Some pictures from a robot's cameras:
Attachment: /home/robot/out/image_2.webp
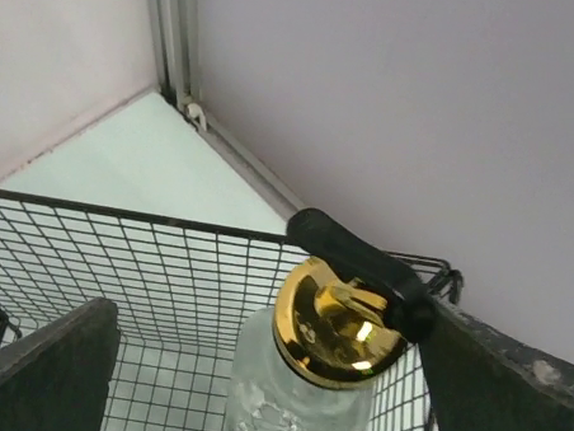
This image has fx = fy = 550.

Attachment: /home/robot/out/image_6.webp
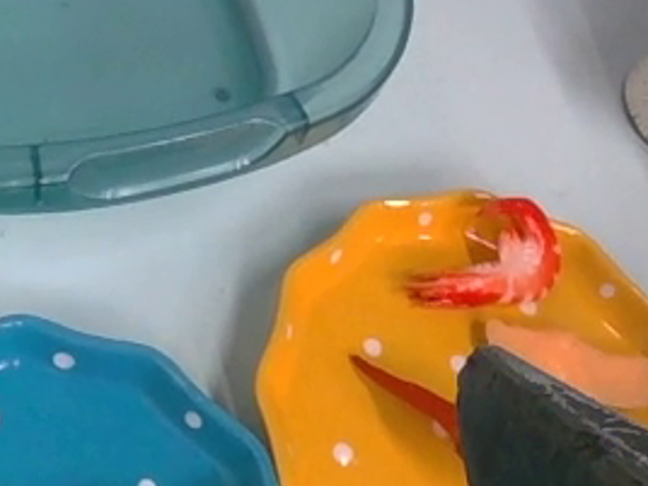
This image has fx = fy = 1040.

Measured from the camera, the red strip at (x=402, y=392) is 42 cm away.
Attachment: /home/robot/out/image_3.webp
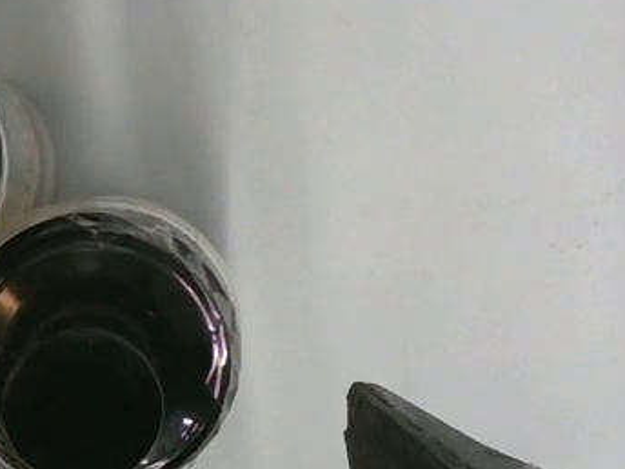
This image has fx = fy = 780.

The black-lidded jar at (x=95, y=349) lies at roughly 11 cm from the camera.
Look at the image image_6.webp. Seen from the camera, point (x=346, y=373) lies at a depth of 43 cm.
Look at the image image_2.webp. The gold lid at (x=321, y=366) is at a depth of 14 cm.
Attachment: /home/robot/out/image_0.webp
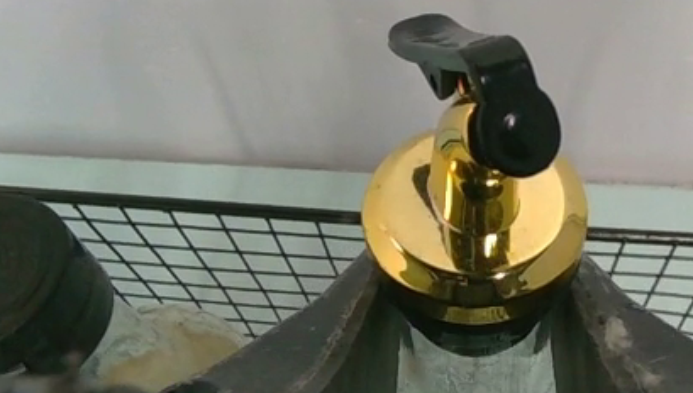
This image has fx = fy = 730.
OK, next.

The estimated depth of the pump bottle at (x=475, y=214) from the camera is 11 cm.
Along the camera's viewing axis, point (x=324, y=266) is 45 cm out.
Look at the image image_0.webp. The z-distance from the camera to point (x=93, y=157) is 53 cm.
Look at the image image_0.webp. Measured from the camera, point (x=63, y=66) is 46 cm away.
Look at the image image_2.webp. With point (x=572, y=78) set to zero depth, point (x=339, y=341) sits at -14 cm.
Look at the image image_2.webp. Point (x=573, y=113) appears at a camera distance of 28 cm.
